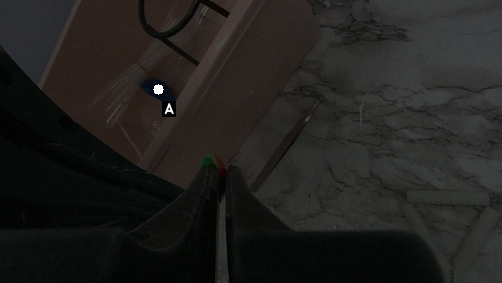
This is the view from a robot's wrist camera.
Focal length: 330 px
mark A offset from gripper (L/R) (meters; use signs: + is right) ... -0.091
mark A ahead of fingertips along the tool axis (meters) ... 0.228
